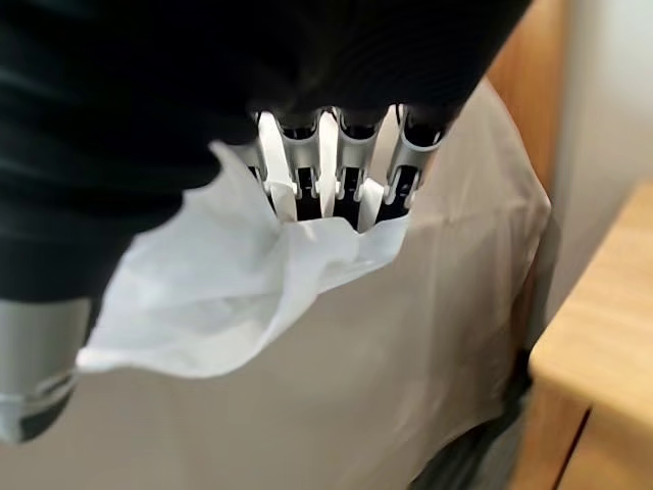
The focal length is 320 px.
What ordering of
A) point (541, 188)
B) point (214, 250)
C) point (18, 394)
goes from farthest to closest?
point (541, 188) > point (214, 250) > point (18, 394)

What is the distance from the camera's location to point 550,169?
0.667 meters

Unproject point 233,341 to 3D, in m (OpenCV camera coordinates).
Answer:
(-0.030, 0.031, 0.125)

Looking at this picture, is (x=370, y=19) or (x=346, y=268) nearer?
(x=370, y=19)

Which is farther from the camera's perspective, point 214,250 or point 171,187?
point 214,250

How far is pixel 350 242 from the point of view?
0.125 meters

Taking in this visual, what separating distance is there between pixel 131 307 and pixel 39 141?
8.3 centimetres

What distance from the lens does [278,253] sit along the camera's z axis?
113 mm

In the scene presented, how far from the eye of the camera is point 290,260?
0.372 feet

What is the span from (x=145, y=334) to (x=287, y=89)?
103mm

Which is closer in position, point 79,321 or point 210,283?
point 79,321

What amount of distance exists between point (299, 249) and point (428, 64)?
6.7cm

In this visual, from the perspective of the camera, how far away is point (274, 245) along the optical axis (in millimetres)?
113

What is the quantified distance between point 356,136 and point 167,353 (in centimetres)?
11.4

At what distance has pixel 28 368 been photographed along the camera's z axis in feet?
0.231

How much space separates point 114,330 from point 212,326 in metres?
0.035

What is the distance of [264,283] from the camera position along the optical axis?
0.377 ft

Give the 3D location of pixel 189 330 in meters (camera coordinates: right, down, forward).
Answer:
(-0.046, 0.026, 0.121)

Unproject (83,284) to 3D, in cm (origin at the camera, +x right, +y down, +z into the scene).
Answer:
(-4.5, 0.5, 6.4)

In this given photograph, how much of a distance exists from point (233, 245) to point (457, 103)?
0.076 metres

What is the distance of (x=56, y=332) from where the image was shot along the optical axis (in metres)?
0.067

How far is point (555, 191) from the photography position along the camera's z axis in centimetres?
67.5

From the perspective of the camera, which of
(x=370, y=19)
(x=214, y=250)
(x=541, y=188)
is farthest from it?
(x=541, y=188)
